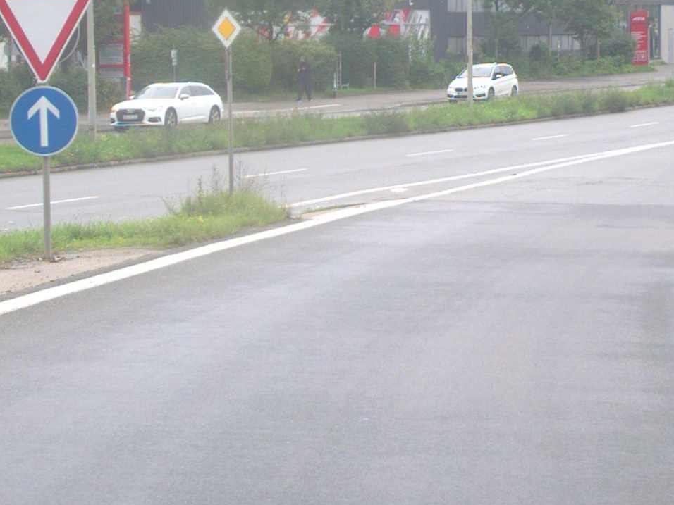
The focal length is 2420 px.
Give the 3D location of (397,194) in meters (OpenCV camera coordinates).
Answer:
(1.03, -0.97, 40.68)

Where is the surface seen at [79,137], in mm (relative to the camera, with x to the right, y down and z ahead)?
(-2800, -1238, 26232)

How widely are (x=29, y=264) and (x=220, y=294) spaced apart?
4.79m

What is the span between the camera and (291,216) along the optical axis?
3313 centimetres

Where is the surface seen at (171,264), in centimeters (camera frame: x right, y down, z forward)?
(-170, 12, 2484)

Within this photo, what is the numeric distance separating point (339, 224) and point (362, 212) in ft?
7.47

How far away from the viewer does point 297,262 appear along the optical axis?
25400 millimetres

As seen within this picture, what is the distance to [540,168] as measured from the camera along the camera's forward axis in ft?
158

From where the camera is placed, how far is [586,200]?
126 ft

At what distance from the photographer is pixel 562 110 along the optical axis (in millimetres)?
74454

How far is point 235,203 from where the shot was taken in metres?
33.3

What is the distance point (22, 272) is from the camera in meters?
24.2

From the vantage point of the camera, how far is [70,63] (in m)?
26.1

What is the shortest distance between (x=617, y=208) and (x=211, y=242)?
10083mm

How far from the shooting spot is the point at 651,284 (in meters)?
23.4
